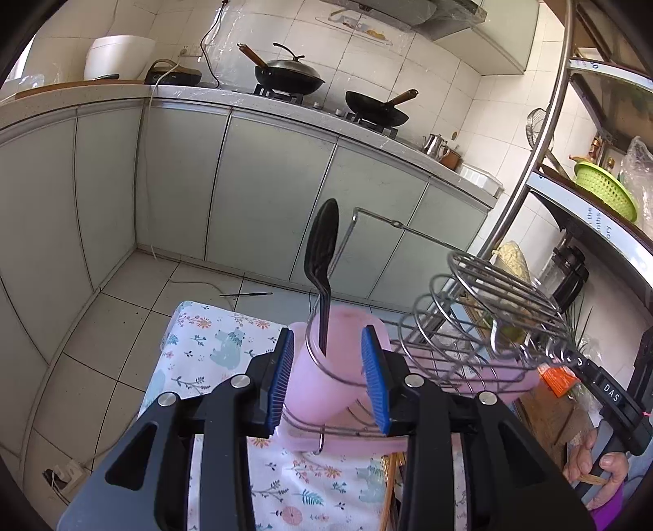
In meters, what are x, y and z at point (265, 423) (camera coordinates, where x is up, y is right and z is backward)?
(-0.046, -0.018, -0.063)

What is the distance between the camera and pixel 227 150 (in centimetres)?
77.3

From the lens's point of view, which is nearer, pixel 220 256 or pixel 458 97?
pixel 220 256

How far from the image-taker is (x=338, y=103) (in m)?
1.166

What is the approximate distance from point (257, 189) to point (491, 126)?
4.088 ft

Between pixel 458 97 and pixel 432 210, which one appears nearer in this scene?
pixel 432 210

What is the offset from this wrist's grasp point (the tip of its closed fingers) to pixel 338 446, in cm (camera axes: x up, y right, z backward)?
(-14.7, 1.2, -8.2)

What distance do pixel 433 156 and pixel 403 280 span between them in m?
0.660

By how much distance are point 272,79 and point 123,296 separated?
1074 millimetres

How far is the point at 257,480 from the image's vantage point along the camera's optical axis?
17.8 centimetres

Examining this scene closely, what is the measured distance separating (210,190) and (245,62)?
0.832 meters

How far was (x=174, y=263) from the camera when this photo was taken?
1026 millimetres

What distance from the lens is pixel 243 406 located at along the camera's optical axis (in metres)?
0.068

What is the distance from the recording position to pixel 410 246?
1070mm

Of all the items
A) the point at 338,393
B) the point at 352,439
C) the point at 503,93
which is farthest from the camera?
the point at 503,93

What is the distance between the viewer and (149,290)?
850mm

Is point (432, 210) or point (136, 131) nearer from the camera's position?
point (136, 131)

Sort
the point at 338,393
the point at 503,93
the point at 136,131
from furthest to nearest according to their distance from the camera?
the point at 503,93
the point at 136,131
the point at 338,393

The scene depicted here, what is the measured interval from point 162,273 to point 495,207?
1548mm

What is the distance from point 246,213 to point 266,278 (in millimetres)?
329

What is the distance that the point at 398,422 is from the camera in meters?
0.063

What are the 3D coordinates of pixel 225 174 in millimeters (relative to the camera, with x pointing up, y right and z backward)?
(348, -374, -823)

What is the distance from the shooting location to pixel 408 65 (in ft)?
3.371

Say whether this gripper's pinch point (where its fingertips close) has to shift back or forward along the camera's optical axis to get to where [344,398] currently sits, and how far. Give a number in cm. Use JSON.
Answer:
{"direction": "forward", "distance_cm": 3.3}

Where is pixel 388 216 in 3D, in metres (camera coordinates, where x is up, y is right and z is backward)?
(0.215, 0.247, -0.980)

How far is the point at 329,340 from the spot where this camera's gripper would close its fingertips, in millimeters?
28

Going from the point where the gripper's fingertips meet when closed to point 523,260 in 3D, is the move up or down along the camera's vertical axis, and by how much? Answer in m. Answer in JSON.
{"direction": "up", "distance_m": 0.057}
